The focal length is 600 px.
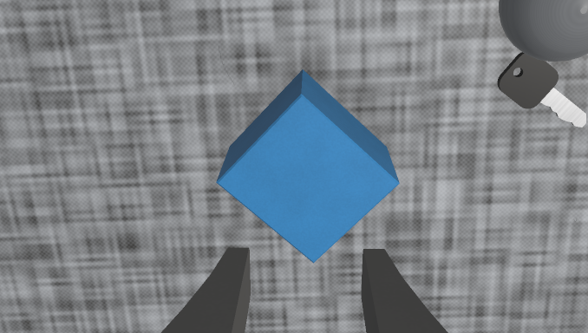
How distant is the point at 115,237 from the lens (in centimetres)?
28.2

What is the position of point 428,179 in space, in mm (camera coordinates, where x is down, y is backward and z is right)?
(6, -268, 60)

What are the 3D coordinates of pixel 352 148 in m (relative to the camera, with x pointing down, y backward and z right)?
(-0.006, -0.219, 0.021)

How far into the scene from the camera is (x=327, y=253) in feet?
0.927

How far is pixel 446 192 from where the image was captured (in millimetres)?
270

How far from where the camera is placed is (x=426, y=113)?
0.842ft

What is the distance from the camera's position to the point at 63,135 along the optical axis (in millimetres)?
265

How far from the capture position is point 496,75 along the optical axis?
250 millimetres

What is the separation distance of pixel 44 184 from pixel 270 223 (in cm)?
11.2

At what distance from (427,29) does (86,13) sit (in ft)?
0.456

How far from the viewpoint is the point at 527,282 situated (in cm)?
28.6

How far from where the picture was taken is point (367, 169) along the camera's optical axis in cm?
22.2
